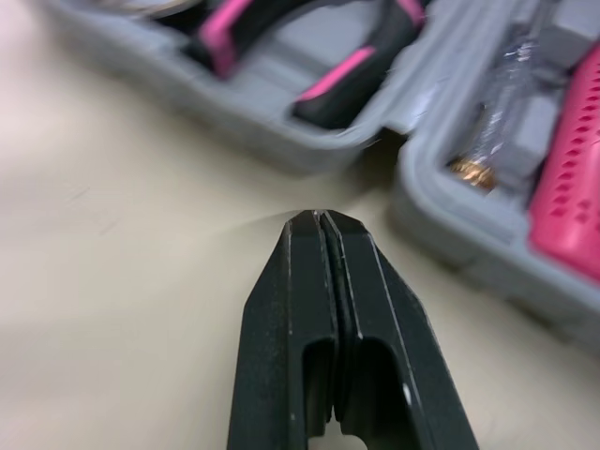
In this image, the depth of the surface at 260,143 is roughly 9.3 centimetres.
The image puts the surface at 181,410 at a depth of 7.7 centimetres.
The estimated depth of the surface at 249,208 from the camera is 9.9 centimetres.
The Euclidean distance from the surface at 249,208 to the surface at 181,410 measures 5.0 centimetres.
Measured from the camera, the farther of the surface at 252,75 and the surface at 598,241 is the surface at 252,75.
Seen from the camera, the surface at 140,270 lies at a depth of 9.0 centimetres.
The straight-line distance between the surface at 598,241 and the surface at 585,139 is 3.0 centimetres.
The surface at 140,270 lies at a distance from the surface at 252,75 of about 6.3 centimetres.
